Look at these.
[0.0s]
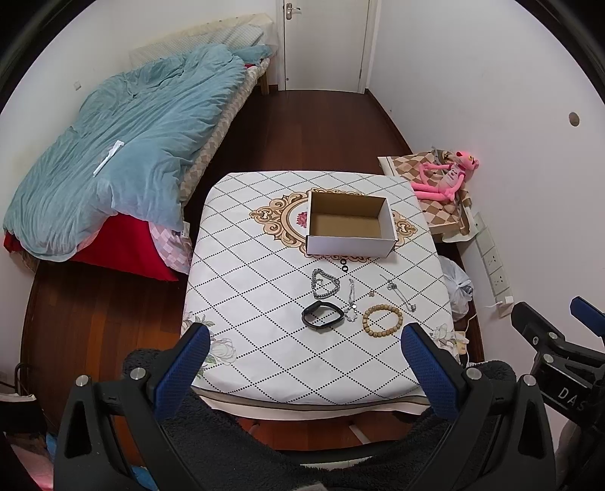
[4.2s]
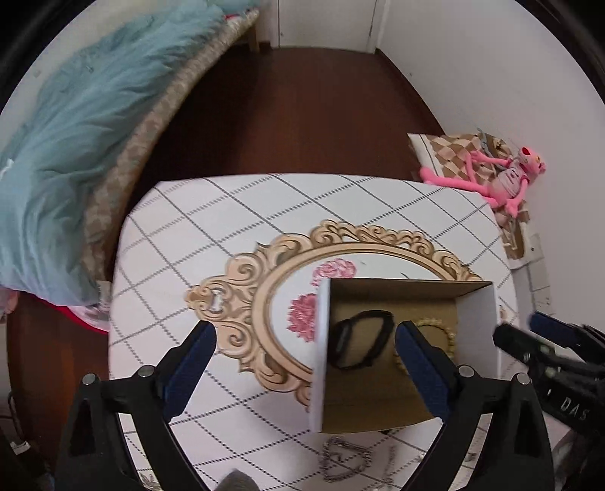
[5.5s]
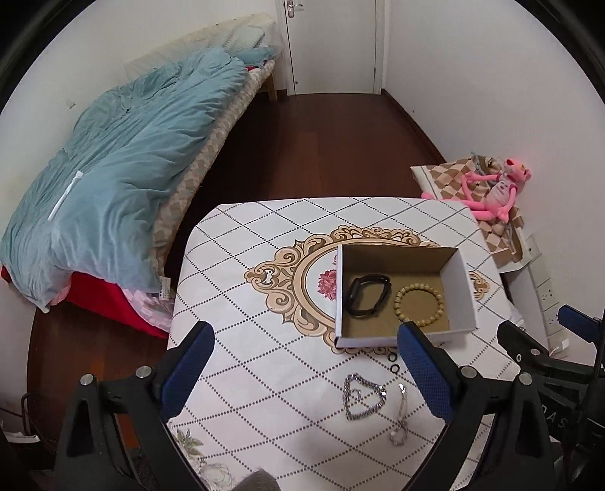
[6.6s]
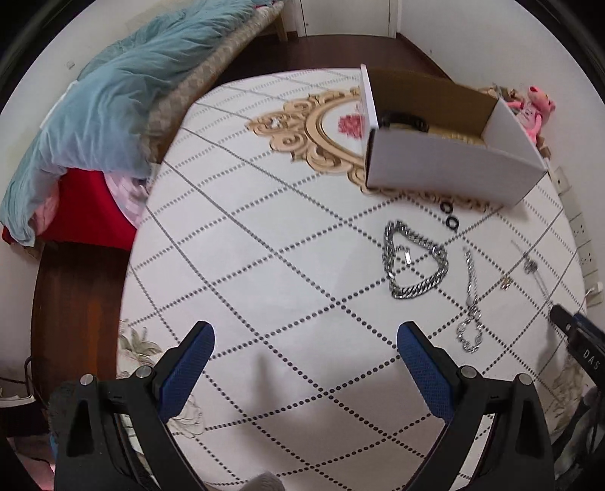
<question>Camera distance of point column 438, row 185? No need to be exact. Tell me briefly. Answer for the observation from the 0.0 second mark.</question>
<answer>Looks like 0.92 m.</answer>
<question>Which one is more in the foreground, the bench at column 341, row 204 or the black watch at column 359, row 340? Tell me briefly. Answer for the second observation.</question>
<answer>The black watch.</answer>
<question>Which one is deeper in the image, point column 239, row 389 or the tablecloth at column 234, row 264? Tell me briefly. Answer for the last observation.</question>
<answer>the tablecloth at column 234, row 264</answer>
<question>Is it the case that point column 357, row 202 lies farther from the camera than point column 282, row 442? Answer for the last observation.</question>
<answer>yes</answer>
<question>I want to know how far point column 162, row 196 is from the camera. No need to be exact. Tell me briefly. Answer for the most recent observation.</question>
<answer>About 0.23 m.</answer>
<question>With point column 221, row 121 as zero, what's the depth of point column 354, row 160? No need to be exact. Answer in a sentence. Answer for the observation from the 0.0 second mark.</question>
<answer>Point column 354, row 160 is farther by 0.57 m.</answer>
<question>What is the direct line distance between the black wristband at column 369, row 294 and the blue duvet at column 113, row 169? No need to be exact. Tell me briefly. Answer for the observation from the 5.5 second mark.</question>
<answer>0.54 m or so.</answer>
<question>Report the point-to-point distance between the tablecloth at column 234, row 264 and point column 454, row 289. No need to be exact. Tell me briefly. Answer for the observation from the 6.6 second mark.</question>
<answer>Roughly 0.18 m in a straight line.</answer>
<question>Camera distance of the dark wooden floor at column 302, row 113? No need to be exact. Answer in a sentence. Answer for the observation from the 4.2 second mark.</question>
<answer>Its depth is about 1.02 m.</answer>
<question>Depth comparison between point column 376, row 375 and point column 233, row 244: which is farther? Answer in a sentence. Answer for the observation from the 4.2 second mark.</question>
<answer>Point column 233, row 244 is more distant.</answer>
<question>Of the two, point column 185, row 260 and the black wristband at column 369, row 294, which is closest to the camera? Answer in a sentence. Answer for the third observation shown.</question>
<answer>The closer one is the black wristband at column 369, row 294.</answer>
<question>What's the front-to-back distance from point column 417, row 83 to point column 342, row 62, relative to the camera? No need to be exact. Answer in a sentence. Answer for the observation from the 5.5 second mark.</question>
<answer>That's about 0.45 m.</answer>
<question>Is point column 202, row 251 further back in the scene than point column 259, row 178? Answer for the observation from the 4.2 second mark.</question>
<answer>no</answer>
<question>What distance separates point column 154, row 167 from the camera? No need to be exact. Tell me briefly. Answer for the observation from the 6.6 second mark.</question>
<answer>Maybe 0.34 m.</answer>
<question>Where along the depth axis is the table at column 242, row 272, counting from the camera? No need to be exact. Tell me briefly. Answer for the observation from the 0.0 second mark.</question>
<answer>0.47 m from the camera.</answer>
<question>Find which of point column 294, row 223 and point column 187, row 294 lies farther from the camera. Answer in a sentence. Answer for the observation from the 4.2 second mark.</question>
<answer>Point column 294, row 223 is more distant.</answer>
